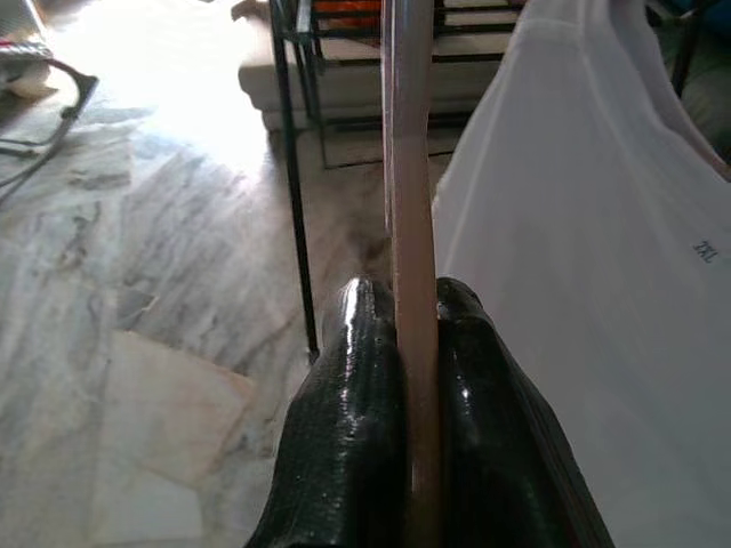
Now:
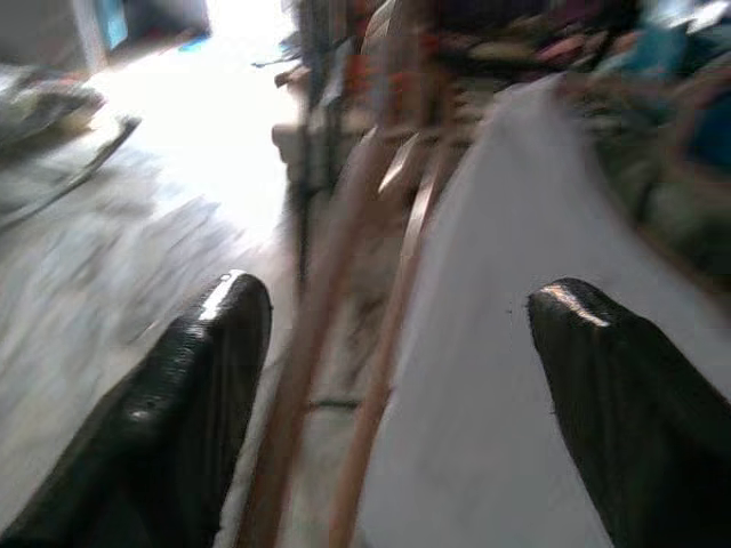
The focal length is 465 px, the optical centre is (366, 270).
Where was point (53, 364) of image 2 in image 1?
[58, 357]
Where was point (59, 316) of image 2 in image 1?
[55, 306]
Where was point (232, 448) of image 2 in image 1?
on the gripper
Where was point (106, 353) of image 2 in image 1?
[111, 339]
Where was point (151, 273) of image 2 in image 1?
[141, 247]
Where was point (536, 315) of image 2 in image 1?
on the gripper
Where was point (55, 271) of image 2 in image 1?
[41, 258]
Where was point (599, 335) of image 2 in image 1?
on the gripper
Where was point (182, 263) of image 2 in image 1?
[172, 231]
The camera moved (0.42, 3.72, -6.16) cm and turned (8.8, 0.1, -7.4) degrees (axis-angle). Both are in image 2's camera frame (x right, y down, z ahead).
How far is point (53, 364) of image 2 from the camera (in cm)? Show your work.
Same point in image 1: (58, 357)
Lens distortion: small
With the camera's turn undone = (58, 357) rotated by (-8.8, -0.1, 7.4) degrees = (32, 391)
Parallax in y = 391 - 364 = 27 px
Pixels from centre = 391 - 270 = 121 px
Depth = (focal length * move down - pixels from centre * move ahead) / parallax = (465 * 3.72 - 121 * (-6.16)) / 27 = (1729.8 - (-745.36)) / 27 = 2475.16 / 27 = 91.7 cm
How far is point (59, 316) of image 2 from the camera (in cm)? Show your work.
Same point in image 1: (55, 306)
Lens distortion: small
With the camera's turn undone = (55, 306) rotated by (-8.8, -0.1, 7.4) degrees = (42, 337)
Parallax in y = 337 - 316 = 21 px
Pixels from centre = 337 - 270 = 67 px
Depth = (focal length * move down - pixels from centre * move ahead) / parallax = (465 * 3.72 - 67 * (-6.16)) / 21 = (1729.8 - (-412.72)) / 21 = 2142.52 / 21 = 102.0 cm
